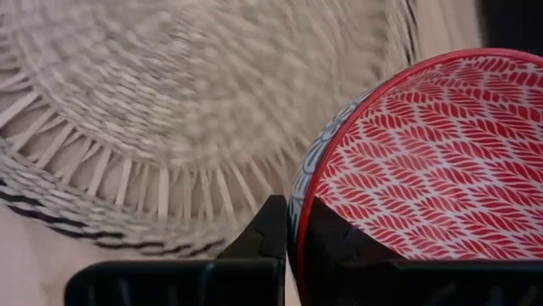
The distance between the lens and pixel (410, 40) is 254 mm.
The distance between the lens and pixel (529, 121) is 116 mm.
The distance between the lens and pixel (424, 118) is 123 mm.
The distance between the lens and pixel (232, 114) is 206 mm.
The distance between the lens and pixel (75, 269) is 177 mm.
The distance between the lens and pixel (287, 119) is 218 mm.
